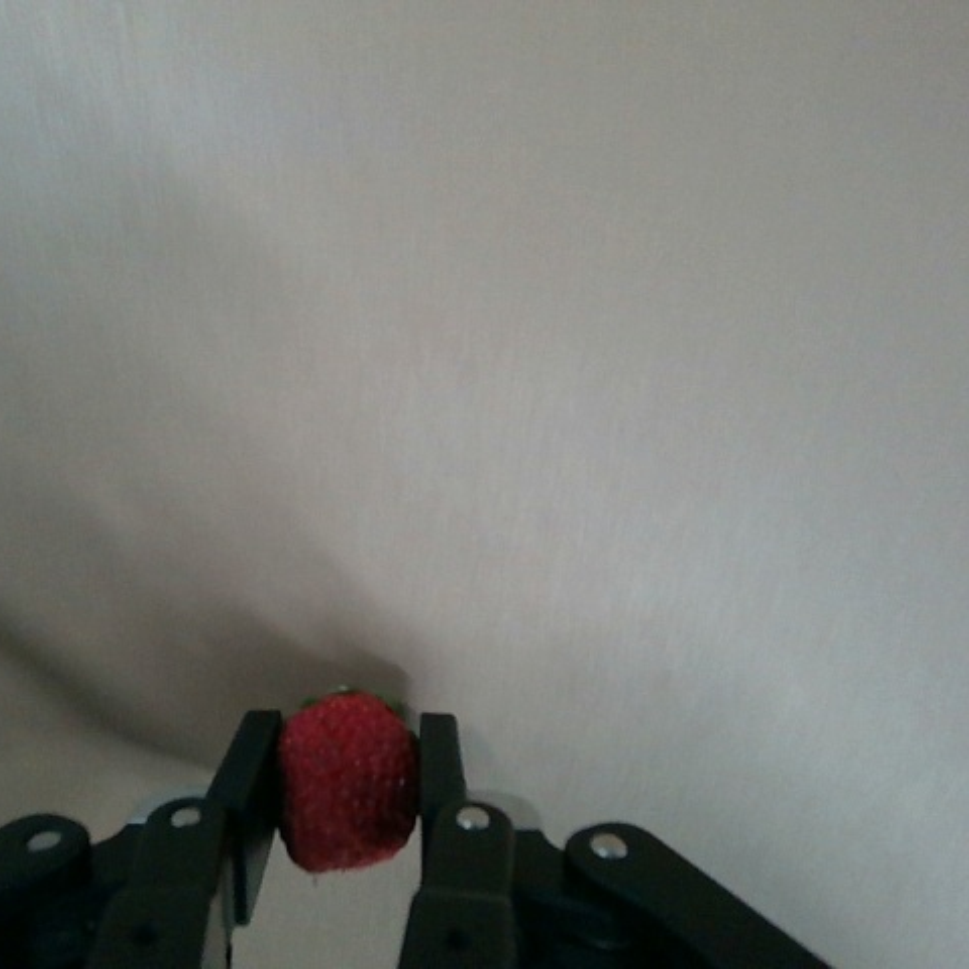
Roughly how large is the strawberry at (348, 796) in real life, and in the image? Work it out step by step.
True size: about 3.0 cm
Opposite edges: (346, 693), (351, 867)
Apparent size = sqrt((351 - 346)^2 + (867 - 693)^2) = 174 px
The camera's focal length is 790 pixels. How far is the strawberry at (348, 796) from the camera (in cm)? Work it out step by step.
Distance = focal length * true size / apparent size = 790 * 3.0 / 174 = 13.6 cm
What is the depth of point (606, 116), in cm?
15.4
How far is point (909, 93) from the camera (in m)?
0.160
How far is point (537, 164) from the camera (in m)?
0.153
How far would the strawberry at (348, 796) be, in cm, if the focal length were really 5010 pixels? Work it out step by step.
Distance = focal length * true size / apparent size = 5010 * 3.0 / 174 = 86.4 cm
